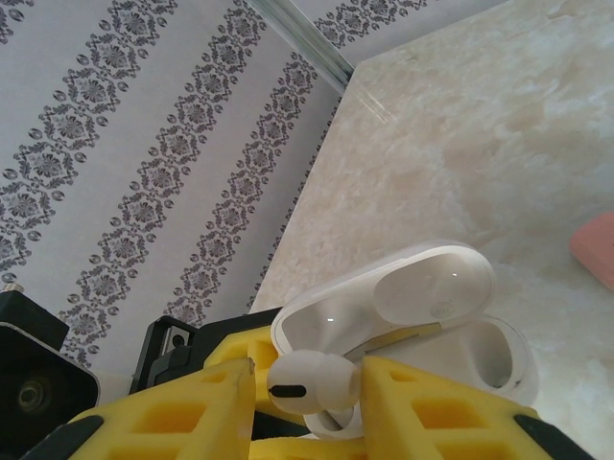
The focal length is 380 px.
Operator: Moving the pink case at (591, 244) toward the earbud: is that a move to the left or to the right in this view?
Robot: Left.
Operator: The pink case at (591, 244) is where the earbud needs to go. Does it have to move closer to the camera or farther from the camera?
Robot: Farther.
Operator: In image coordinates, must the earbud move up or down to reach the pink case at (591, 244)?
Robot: Up.
